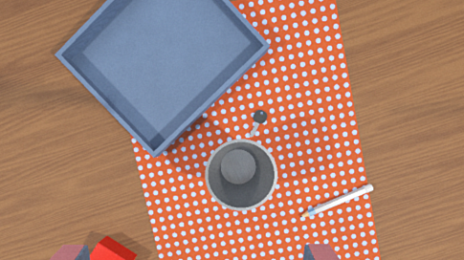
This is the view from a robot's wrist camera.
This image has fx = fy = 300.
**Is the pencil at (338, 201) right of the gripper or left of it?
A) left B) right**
B)

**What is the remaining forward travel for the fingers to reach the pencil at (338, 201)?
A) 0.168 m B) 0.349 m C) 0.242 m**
C)

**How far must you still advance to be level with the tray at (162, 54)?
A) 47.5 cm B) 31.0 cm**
B)

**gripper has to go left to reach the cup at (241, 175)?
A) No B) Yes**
A)

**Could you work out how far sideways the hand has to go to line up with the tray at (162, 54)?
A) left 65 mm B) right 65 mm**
A)

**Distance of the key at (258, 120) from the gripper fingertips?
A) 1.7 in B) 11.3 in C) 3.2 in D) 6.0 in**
B)

